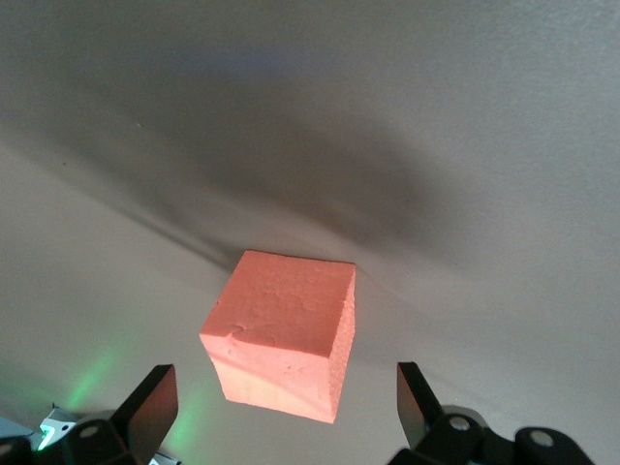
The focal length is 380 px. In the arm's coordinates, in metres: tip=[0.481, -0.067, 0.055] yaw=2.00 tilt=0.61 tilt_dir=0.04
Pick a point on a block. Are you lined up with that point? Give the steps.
Block: at (284, 333)
Where the gripper would land, going straight down: (290, 362)
Offset right in the image ≈ -0.006 m
Offset up in the image ≈ 0.007 m
Image right, in the arm's axes = (cos(yaw), sin(yaw)) = (cos(2.00), sin(2.00)) = (-0.416, 0.909)
Image up, in the arm's axes = (-sin(yaw), cos(yaw)) = (-0.909, -0.416)
Move = offset right × image right + offset up × image up = -0.006 × (-0.416, 0.909) + 0.007 × (-0.909, -0.416) = (-0.004, -0.008) m
Target = tip + move = (0.481, -0.067) + (-0.004, -0.008) = (0.477, -0.075) m
Length of the move = √((-0.004)² + (-0.008)²) = 0.009 m
Lined up (within 0.02 m)? 0.009 < 0.02, so yes
